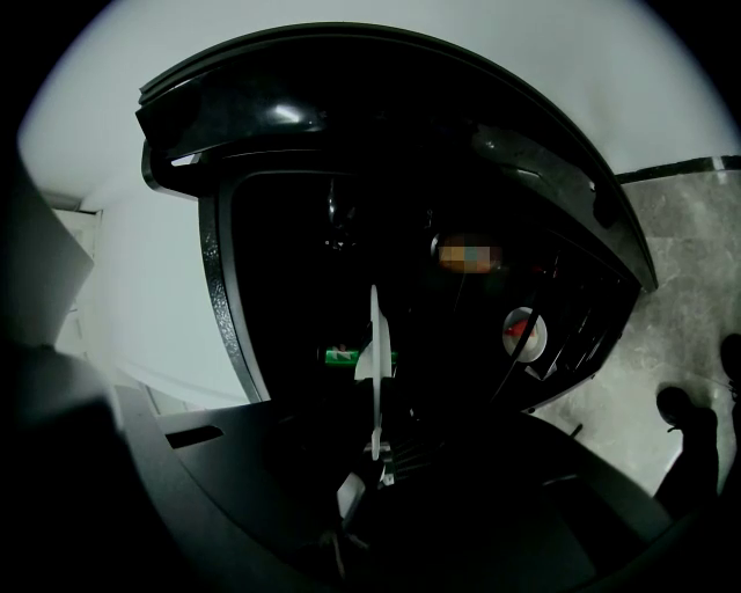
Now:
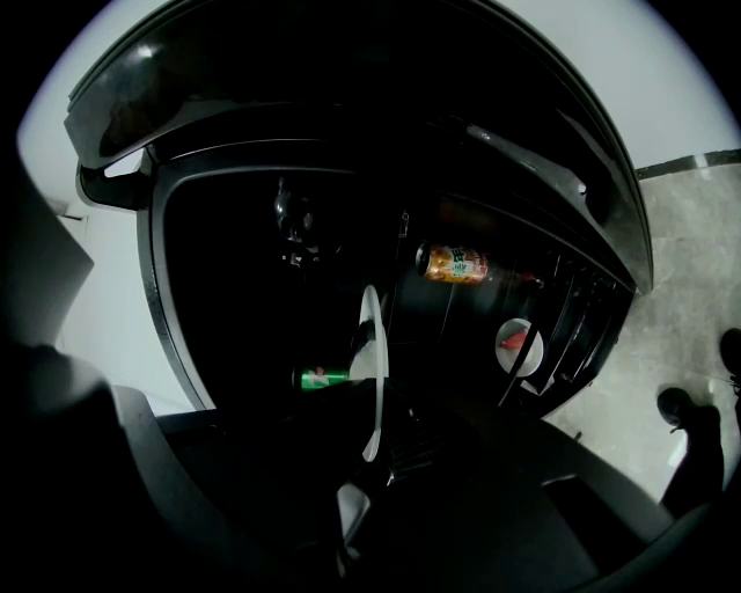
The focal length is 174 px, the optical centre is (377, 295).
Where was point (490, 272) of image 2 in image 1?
[499, 262]
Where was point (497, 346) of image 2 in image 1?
[503, 332]
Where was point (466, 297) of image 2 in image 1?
[475, 284]
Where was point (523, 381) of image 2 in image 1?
[527, 366]
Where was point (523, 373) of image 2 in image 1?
[527, 359]
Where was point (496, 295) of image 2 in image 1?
[505, 281]
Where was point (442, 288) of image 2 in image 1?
[454, 275]
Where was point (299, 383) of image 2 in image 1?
[323, 358]
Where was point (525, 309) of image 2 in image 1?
[532, 299]
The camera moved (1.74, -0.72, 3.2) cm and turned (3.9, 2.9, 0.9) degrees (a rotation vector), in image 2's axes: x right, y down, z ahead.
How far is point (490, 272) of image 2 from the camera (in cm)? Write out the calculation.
Match in image 1: (499, 262)
Lens distortion: too large to triangulate
Depth by eye: about 36.7 cm
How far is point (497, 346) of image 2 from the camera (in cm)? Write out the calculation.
Match in image 1: (503, 332)
Lens distortion: too large to triangulate
Depth by eye: about 41.4 cm
